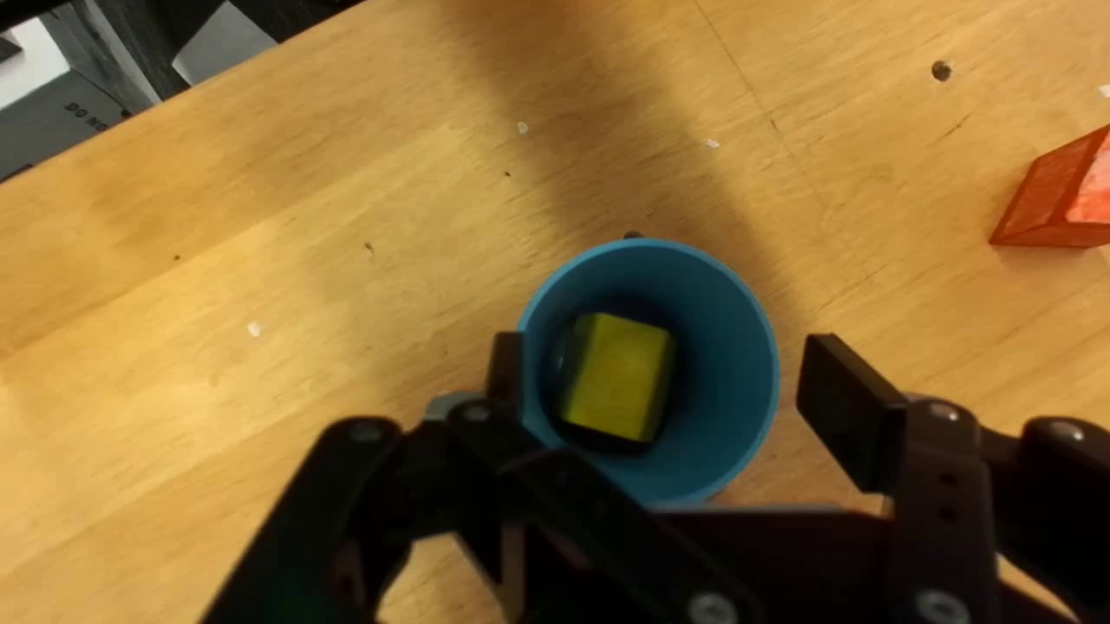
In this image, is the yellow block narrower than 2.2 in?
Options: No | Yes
Yes
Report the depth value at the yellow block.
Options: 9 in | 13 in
9 in
